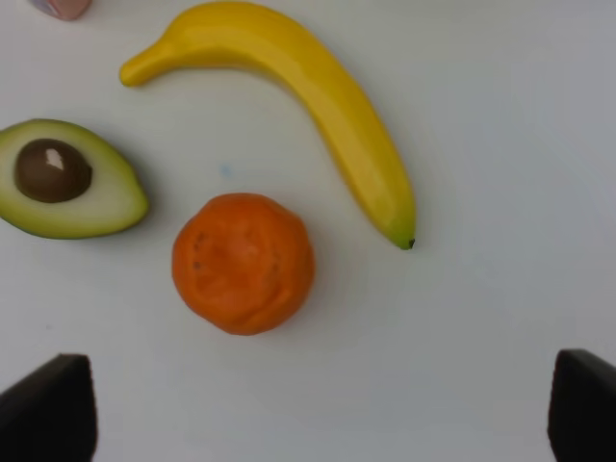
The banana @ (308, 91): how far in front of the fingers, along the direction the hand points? 22.4 cm.
